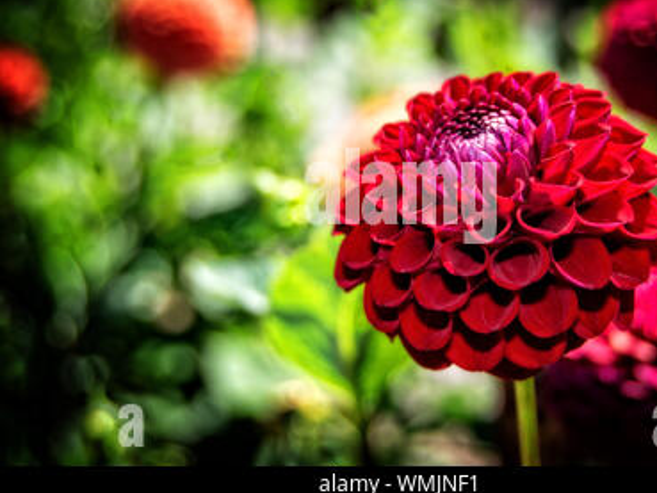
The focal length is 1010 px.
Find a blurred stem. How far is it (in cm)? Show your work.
Position in the image: (527, 422)
Endpoints: (524, 379), (529, 465)
Apparent size = sqrt((529 - 524)**2 + (465 - 379)**2) = 86 px
True size ~ 2.4 cm
Distance = focal length * true size / apparent size = 1010 * 2.4 / 86 = 28.2 cm
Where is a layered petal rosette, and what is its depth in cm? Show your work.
Position in the image: (535, 230)
Endpoints: (342, 287), (648, 152)
Apparent size = sqrt((648 - 342)**2 + (287 - 152)**2) = 334 px
True size ~ 7.7 cm
Distance = focal length * true size / apparent size = 1010 * 7.7 / 334 = 23.3 cm
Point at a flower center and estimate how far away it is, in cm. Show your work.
Position in the image: (474, 136)
Endpoints: (431, 148), (517, 121)
Apparent size = sqrt((517 - 431)**2 + (148 - 121)**2) = 90 px
True size ~ 2.2 cm
Distance = focal length * true size / apparent size = 1010 * 2.2 / 90 = 24.7 cm
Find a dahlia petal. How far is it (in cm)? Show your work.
Position in the image: (519, 264)
Endpoints: (490, 274), (547, 253)
Apparent size = sqrt((547 - 490)**2 + (274 - 253)**2) = 61 px
True size ~ 1.4 cm
Distance = focal length * true size / apparent size = 1010 * 1.4 / 61 = 23.2 cm
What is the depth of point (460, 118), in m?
0.249
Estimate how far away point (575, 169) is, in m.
0.232
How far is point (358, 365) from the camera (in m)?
0.345
